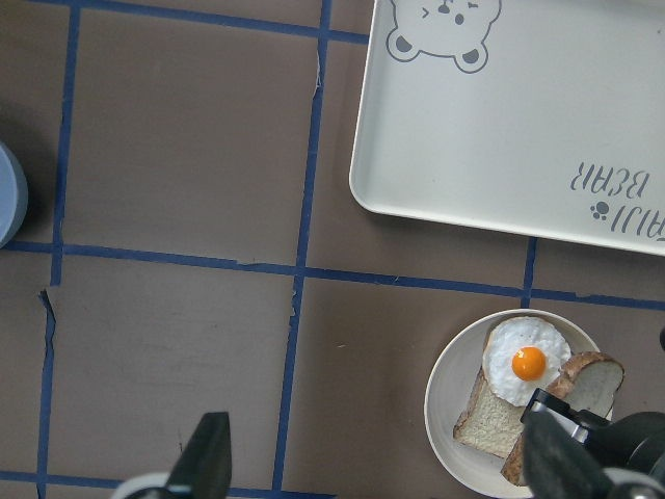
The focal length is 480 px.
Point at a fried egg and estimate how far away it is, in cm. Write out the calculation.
Position in the image: (525, 353)
Opposite edges: (489, 385), (553, 327)
Apparent size = sqrt((553 - 489)^2 + (385 - 327)^2) = 86 px
Real size: about 8.8 cm
Distance from the camera = focal length * real size / apparent size = 480 * 8.8 / 86 = 49.1 cm
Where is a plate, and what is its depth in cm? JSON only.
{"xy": [476, 468], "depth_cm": 51.0}
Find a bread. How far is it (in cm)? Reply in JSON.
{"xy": [587, 384], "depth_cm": 42.5}
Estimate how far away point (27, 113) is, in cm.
46.5
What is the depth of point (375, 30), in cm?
47.4
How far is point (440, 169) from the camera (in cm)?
49.3
